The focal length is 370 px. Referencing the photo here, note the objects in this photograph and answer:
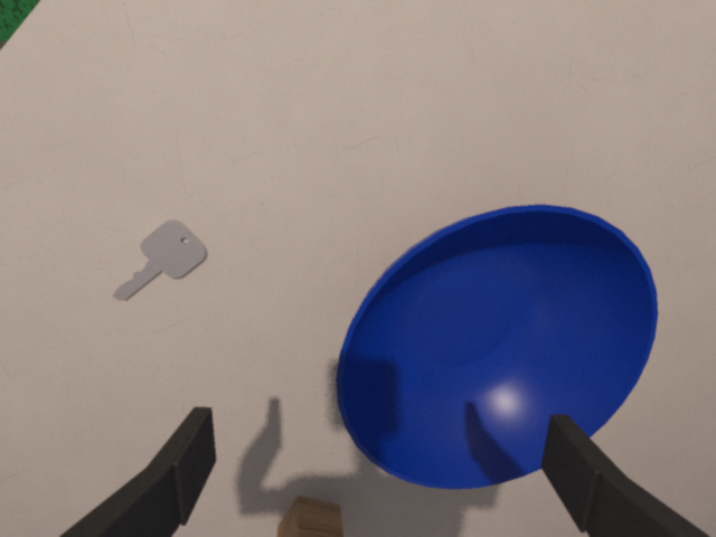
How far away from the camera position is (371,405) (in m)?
0.225

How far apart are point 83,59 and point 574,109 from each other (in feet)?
0.818

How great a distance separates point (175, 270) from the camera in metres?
0.206

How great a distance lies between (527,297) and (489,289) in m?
0.028

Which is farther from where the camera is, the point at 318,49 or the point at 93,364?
the point at 93,364

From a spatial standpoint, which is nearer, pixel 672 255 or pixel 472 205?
pixel 472 205

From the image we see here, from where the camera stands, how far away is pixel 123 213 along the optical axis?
7.63 inches

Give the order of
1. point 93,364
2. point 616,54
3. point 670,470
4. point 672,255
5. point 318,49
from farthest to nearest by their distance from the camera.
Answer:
point 670,470, point 672,255, point 93,364, point 616,54, point 318,49

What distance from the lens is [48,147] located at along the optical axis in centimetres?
17.8

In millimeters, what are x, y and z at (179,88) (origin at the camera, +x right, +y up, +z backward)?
(-85, 86, -177)

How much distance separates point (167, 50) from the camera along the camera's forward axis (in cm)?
17.0

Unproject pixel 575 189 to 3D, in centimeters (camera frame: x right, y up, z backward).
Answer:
(13.4, 4.8, -22.8)

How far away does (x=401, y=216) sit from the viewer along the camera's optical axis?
217 mm

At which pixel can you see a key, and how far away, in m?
(166, 255), 0.202 m

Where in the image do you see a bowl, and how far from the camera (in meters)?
(495,344), 0.259 meters

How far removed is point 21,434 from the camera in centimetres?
23.4

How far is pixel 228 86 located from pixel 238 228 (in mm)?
71

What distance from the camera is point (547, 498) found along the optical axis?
1.119 feet

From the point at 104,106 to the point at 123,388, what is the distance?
6.48 inches
